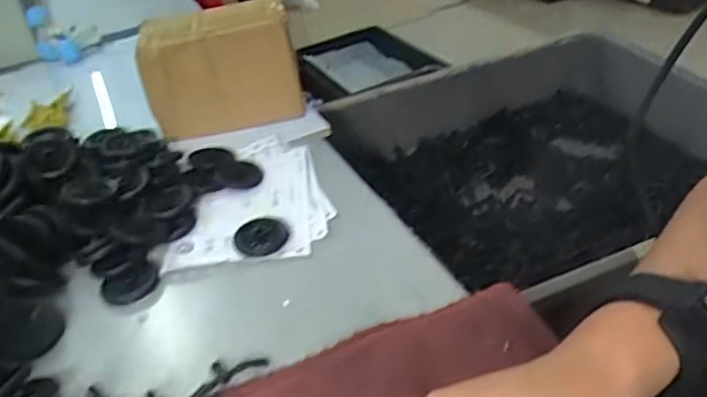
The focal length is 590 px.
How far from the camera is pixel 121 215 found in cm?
42.6

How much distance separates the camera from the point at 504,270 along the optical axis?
1.806ft

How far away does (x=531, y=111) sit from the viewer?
77.0 cm

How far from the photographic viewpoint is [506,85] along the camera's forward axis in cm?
75.4

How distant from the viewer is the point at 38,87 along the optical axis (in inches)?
32.37

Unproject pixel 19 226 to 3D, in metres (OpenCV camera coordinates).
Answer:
(-0.223, 0.019, 0.392)

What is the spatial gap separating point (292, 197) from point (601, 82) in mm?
517

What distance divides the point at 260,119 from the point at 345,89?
2160 mm

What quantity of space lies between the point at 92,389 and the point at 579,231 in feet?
1.535

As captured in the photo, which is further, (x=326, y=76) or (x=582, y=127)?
(x=326, y=76)

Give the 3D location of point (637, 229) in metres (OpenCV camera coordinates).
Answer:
(0.281, 0.030, 0.579)

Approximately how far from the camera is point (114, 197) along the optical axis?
1.424ft

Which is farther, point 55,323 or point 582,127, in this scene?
point 582,127

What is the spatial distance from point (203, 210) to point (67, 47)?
1.707 ft

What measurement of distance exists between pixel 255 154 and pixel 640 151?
0.456m

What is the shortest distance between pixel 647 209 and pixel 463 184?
193 millimetres

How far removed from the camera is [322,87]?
2.501m

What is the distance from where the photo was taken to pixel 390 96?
27.66 inches

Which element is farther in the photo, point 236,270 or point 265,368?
point 236,270

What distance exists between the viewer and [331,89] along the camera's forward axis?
258.9 centimetres

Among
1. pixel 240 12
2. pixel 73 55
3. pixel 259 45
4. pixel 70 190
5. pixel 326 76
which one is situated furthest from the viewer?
pixel 326 76

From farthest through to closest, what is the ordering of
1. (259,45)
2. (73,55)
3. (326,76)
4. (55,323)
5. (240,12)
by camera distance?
(326,76) > (73,55) > (240,12) > (259,45) > (55,323)

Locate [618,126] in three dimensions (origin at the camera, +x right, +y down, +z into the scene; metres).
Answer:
(0.338, -0.091, 0.745)
